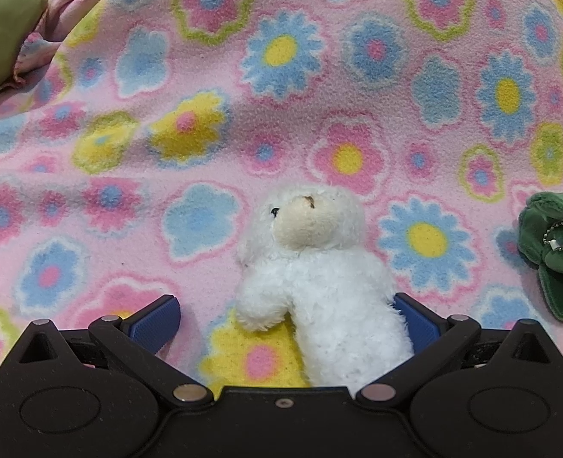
Operator: What depth would a depth sensor at the camera report for the spot at pixel x=279, y=61, in inches?
Robot: 8
Operator: Is the spot at pixel x=357, y=275 further back in the scene than the spot at pixel x=85, y=197?
Robot: no
Operator: Depth to the spot at pixel x=138, y=69, please. In inches, please.
Robot: 9
Operator: Could you check which is nearer to the camera, the spot at pixel x=364, y=60 or the spot at pixel x=71, y=218?
Robot: spot at pixel x=71, y=218
Operator: What is the depth value of the spot at pixel x=343, y=418, in inches?
Robot: 2
Operator: Please determine how far apart the spot at pixel x=138, y=69 and the spot at pixel x=279, y=61 are. In inches, please.
Robot: 5
